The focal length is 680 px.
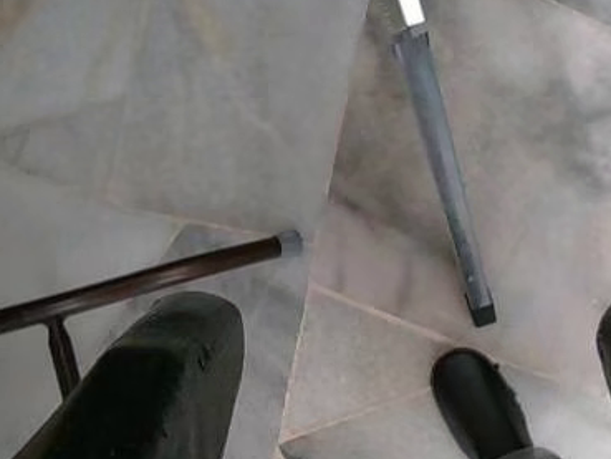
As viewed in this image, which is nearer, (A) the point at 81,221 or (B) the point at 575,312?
(B) the point at 575,312

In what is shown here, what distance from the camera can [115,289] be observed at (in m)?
0.604

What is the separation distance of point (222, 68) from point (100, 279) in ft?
0.815

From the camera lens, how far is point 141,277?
60.9 centimetres

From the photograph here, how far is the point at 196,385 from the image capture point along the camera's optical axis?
3.03 inches

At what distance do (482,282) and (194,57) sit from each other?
1.192ft

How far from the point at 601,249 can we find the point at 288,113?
0.333 m

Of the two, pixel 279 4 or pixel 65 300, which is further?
pixel 279 4

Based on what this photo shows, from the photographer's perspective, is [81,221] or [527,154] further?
[81,221]

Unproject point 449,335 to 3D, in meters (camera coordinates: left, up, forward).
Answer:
(-0.142, -0.104, 0.649)

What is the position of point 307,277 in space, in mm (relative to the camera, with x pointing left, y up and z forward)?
(-3, -49, 679)

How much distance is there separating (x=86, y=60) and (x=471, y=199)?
0.414 meters

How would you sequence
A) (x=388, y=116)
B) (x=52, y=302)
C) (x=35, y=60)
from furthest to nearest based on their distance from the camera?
(x=35, y=60)
(x=388, y=116)
(x=52, y=302)

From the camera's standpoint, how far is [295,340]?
679 mm

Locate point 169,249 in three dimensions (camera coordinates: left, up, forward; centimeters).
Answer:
(13.6, -2.2, 71.0)

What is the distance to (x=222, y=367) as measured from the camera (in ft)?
0.302

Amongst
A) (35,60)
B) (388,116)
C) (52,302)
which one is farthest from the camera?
(35,60)

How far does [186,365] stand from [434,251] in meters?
0.596

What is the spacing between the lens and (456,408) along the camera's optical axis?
619mm

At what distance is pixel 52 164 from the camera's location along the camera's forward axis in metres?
0.738

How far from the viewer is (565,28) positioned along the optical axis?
640 millimetres

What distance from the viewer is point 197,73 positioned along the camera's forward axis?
70.9cm

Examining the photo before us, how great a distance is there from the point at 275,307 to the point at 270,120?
186mm
